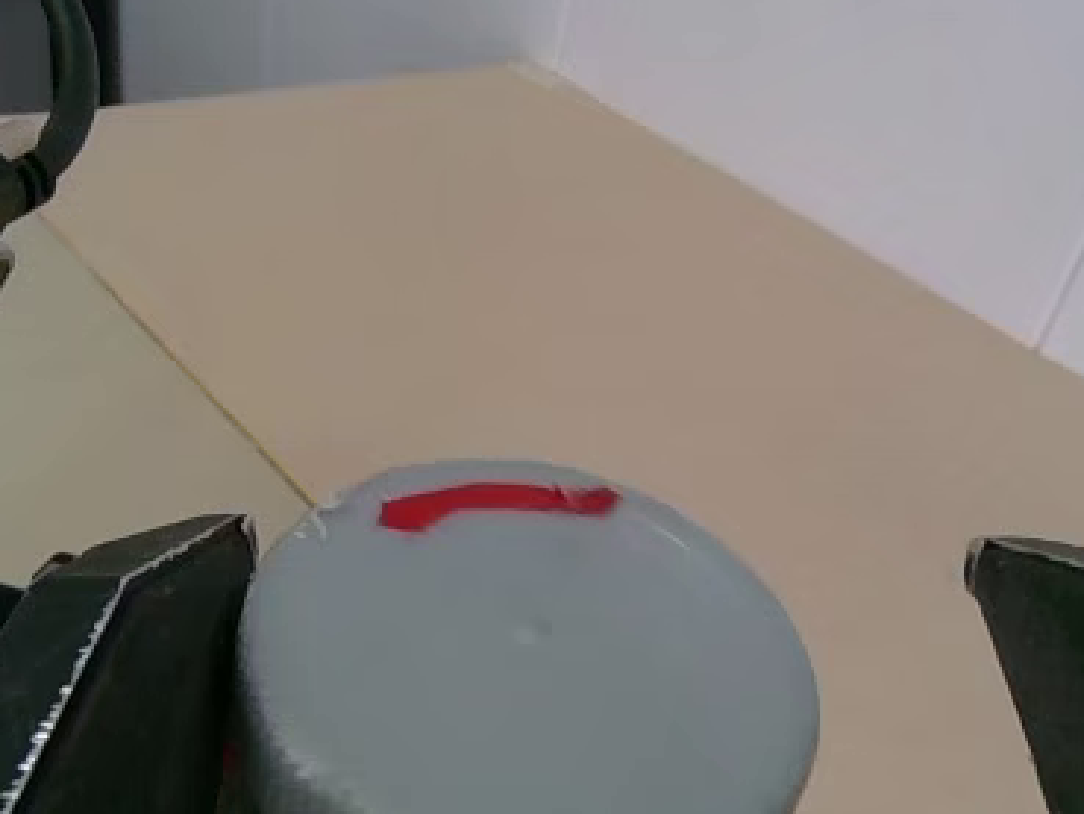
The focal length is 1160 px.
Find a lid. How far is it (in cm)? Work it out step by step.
Pixel: (521, 706)
Edges: (245, 711), (815, 711)
Size in the image = 815 - 245 = 570 px
Actual size ≈ 4.1 cm
Distance from the camera = focal length * actual size / size in the image = 1160 * 4.1 / 570 = 8.3 cm
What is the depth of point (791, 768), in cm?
8.1
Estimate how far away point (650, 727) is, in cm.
8.1
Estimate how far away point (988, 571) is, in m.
0.096
